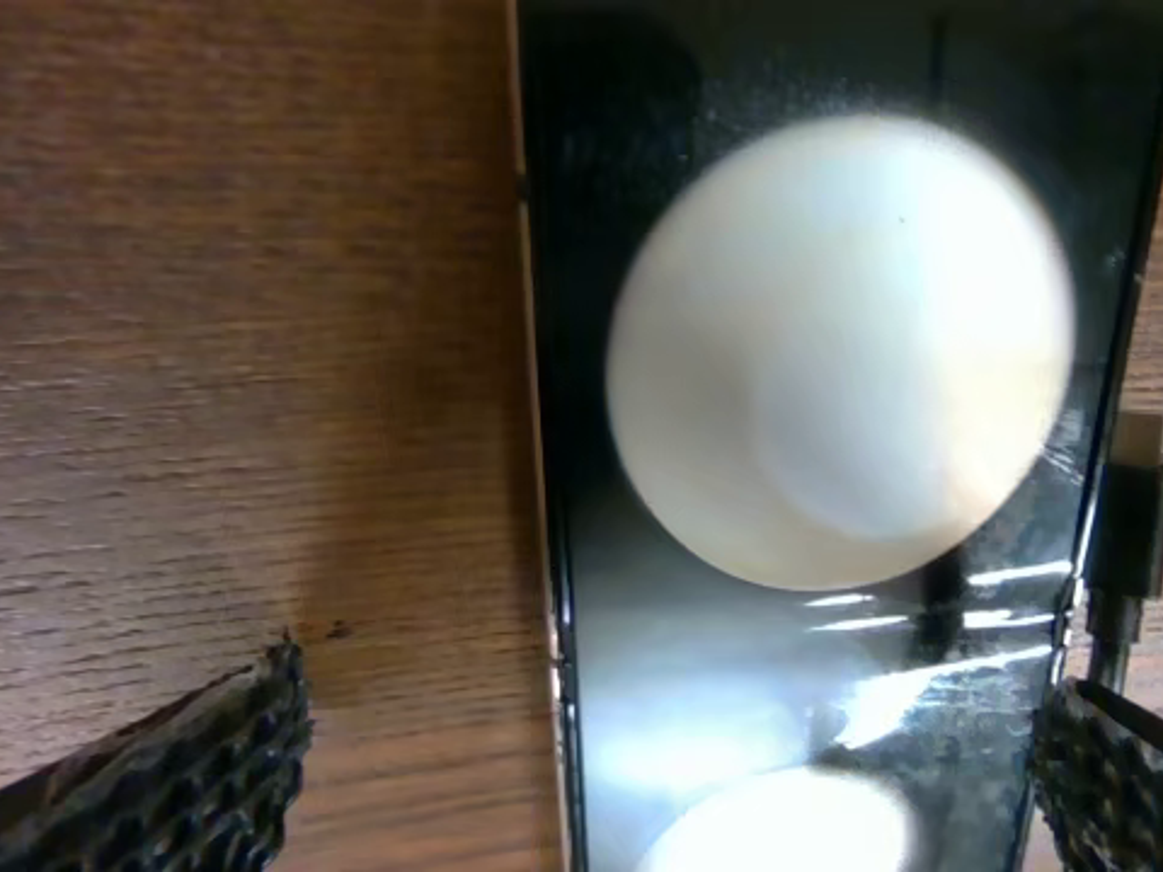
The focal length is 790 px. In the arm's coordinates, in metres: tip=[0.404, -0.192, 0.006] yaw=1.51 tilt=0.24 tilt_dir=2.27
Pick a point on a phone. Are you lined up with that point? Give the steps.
Phone: at (742, 689)
Where the gripper would land: (668, 679)
Error right in the image ≈ 0.010 m
Error up in the image ≈ -0.002 m
Image right, in the arm's axes = (cos(yaw), sin(yaw)) = (cos(1.51), sin(1.51)) = (0.061, 0.998)
Image up, in the arm's axes = (-sin(yaw), cos(yaw)) = (-0.998, 0.061)
Move = error right * image right + error up * image up = 0.010 * (0.061, 0.998) + (-0.002) * (-0.998, 0.061) = (0.003, 0.010) m
Goal = tip + move = (0.404, -0.192) + (0.003, 0.010) = (0.407, -0.182) m
Distance to move = sqrt(0.003^2 + 0.010^2) = 0.010 m
Lined up (within 0.02 m)? 0.010 < 0.02, so yes
